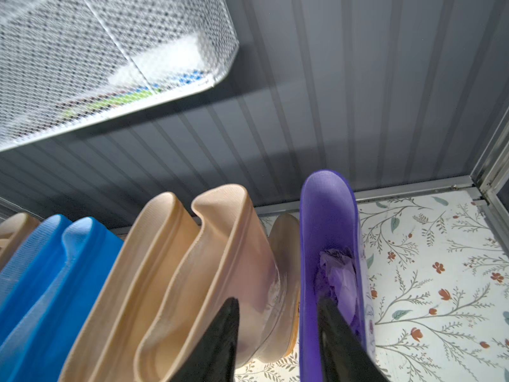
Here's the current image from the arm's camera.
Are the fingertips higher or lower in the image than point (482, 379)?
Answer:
higher
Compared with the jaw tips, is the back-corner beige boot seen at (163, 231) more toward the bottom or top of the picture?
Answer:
top
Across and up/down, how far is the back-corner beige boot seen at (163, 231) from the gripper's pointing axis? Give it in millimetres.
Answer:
left: 118 mm, then down: 44 mm
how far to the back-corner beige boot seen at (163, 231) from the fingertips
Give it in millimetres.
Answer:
167 mm
